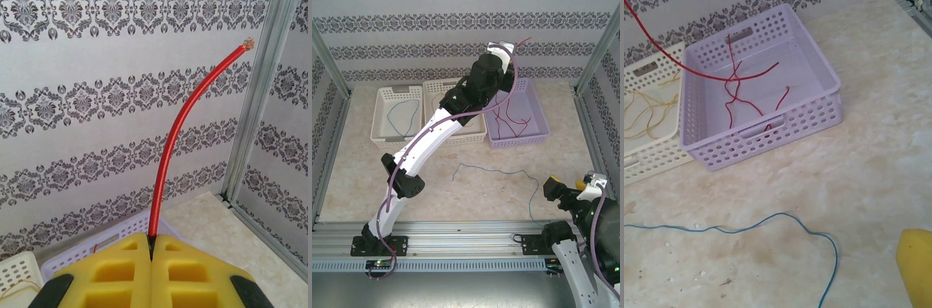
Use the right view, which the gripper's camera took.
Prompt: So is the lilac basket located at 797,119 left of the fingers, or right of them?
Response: right

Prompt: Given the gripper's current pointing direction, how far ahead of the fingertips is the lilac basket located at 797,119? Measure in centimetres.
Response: 32.6cm

